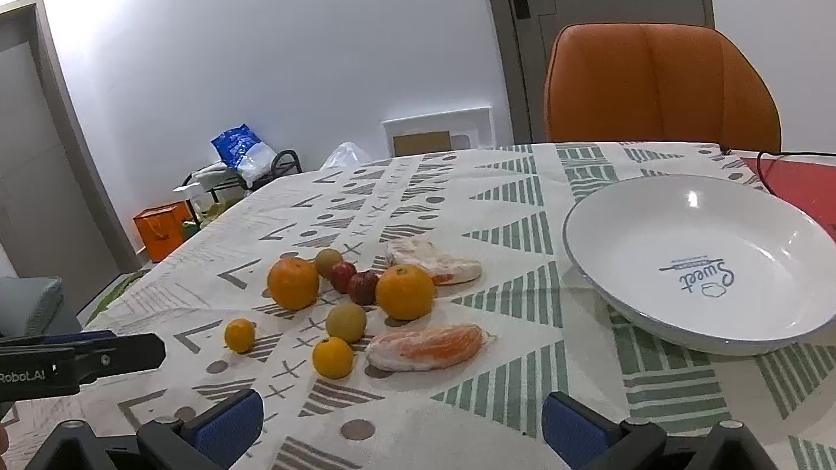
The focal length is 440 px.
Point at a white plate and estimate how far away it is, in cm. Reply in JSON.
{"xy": [715, 265], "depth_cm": 25.0}
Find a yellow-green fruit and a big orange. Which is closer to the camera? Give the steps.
Yellow-green fruit: pixel (346, 321), depth ≈ 27.8 cm
Big orange: pixel (294, 278), depth ≈ 32.0 cm
Depths: 27.8 < 32.0
Closer: yellow-green fruit
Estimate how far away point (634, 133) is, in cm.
67.2
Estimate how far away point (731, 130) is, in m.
0.59
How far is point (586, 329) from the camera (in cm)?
24.1
